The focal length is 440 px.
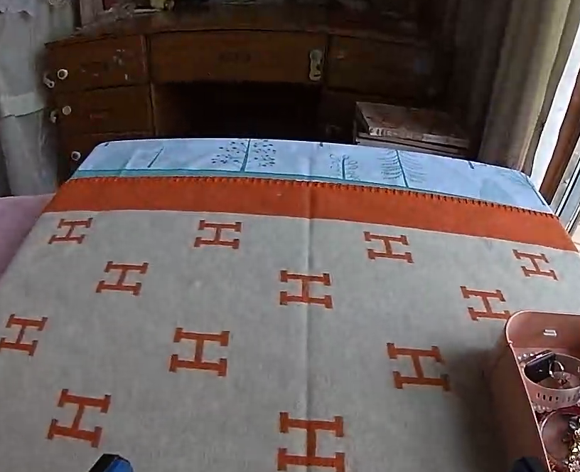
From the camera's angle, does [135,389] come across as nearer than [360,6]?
Yes

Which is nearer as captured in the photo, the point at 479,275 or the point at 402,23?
the point at 479,275

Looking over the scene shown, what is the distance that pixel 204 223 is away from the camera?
1.522 feet

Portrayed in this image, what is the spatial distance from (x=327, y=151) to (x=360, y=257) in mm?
231

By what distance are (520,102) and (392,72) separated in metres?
0.48

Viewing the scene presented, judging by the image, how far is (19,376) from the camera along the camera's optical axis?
11.91 inches

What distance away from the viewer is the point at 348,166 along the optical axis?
58.0 centimetres

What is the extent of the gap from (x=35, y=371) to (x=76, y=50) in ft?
3.77

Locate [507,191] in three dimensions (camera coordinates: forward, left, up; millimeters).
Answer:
(571, -307, 76)

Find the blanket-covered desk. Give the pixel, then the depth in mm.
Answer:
(247, 352), 333 mm

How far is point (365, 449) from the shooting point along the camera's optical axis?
26.9 centimetres

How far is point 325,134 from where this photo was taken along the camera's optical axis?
1.27m

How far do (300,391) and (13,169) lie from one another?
4.503 ft

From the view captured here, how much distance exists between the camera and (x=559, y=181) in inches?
37.35

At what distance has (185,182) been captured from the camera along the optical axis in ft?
1.75

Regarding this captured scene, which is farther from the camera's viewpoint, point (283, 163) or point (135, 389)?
point (283, 163)

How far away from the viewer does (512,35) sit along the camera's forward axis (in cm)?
72.7

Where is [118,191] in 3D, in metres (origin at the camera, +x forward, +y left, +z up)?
(0.519, 0.213, 0.064)
